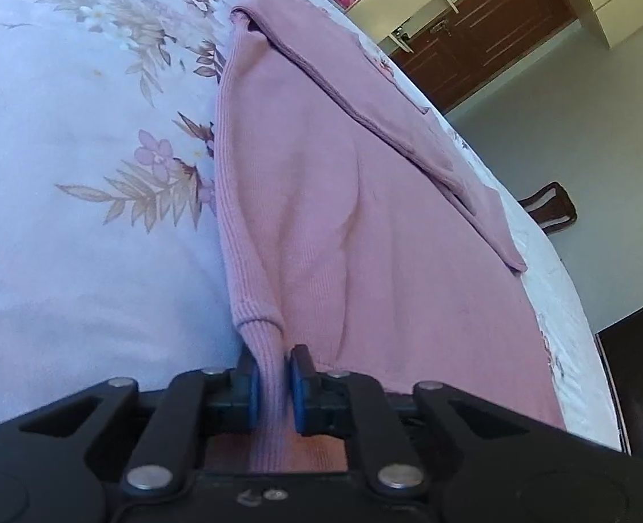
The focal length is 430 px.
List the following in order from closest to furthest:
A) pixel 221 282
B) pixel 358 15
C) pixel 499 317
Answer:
pixel 221 282 → pixel 499 317 → pixel 358 15

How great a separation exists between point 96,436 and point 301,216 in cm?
17.0

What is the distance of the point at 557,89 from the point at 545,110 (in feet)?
0.792

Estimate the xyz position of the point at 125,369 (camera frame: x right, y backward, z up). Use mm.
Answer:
(-56, -111, -31)

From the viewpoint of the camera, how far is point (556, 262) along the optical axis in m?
1.087

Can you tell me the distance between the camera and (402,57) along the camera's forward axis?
322.6 cm

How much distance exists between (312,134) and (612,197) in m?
2.901

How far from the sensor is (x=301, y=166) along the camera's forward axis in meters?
0.253

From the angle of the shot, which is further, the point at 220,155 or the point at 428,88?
the point at 428,88

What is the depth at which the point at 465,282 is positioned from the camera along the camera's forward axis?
37.5 centimetres

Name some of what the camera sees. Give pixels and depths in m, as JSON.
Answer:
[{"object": "white floral bedsheet", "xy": [1, 151], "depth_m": 0.107}, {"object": "pink knitted sweater", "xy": [344, 221], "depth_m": 0.254}]

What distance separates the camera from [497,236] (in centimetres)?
56.7

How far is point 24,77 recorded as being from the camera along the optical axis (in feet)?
0.409

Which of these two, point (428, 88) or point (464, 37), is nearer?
point (464, 37)

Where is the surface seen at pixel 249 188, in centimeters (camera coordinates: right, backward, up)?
(-3.4, -20.1, 3.5)

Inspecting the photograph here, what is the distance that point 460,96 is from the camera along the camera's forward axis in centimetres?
361.6

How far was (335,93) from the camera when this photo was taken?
0.362 metres

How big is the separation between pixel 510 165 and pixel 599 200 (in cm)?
86.1
